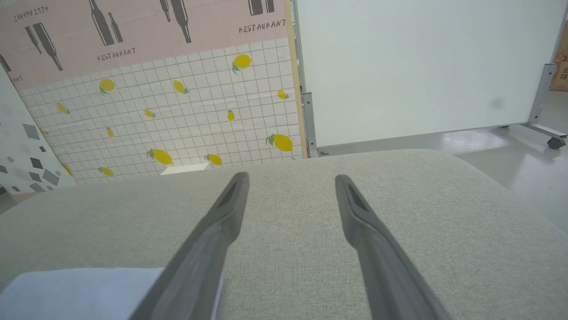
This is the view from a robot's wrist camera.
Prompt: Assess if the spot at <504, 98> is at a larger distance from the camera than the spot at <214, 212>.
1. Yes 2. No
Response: 1. Yes

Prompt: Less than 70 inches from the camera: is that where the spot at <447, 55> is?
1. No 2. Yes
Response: 2. Yes

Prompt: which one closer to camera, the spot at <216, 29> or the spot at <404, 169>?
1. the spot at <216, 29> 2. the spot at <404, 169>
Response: 2. the spot at <404, 169>

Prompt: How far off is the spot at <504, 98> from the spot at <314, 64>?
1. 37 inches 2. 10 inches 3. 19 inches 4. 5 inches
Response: 1. 37 inches

